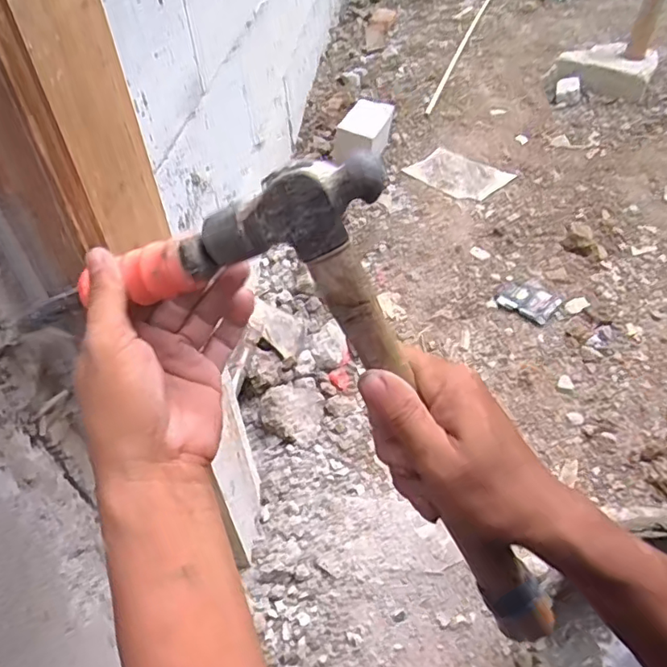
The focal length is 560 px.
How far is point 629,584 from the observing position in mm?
288

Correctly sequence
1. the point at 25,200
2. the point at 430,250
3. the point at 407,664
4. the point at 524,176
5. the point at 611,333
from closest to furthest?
the point at 25,200 → the point at 407,664 → the point at 611,333 → the point at 430,250 → the point at 524,176

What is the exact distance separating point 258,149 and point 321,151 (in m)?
0.448

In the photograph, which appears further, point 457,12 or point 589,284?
point 457,12

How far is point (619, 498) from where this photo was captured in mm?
830

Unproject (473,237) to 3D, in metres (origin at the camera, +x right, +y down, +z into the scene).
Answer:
(0.321, -0.221, 1.290)

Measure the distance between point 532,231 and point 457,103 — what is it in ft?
2.163

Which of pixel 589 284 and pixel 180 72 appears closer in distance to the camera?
pixel 180 72

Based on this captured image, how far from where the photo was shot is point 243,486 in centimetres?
72.2

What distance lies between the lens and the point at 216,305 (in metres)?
0.355

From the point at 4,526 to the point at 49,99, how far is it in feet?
0.943

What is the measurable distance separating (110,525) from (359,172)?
0.209 metres

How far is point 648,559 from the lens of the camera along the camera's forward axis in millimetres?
296

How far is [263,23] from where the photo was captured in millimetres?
1112

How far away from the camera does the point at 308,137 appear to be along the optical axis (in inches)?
60.78

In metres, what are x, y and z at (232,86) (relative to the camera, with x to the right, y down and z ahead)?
(-0.169, -0.412, 0.937)

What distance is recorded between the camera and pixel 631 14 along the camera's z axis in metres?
2.221

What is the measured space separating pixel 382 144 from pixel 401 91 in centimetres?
44.1

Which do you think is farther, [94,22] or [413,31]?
[413,31]

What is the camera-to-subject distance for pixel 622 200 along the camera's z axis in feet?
4.247

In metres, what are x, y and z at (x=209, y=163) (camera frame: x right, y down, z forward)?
(-0.186, -0.253, 0.838)

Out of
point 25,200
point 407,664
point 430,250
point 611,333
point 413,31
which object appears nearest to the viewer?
point 25,200

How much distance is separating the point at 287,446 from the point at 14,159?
64.8 cm
